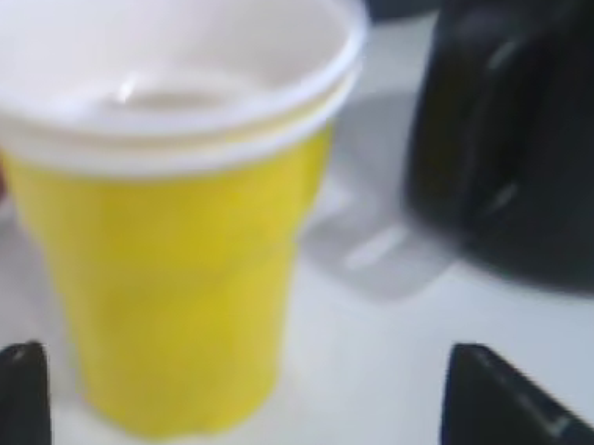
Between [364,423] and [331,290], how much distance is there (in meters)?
0.047

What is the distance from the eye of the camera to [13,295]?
217mm

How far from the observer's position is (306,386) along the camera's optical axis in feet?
0.630

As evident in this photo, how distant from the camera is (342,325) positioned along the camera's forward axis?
210 millimetres

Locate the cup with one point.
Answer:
[171,267]

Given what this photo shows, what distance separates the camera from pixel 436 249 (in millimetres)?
239

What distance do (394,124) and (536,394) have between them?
208 millimetres

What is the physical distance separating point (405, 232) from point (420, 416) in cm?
7.2

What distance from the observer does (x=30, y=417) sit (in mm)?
107

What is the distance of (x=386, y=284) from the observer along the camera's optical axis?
0.224 m

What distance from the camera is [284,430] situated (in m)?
0.181

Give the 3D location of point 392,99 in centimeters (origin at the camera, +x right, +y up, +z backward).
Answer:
(3.9, 5.0, -31.9)

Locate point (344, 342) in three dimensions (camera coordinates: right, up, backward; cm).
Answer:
(1.2, -3.1, -20.5)

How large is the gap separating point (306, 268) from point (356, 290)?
0.055 ft

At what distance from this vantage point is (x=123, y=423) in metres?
0.178
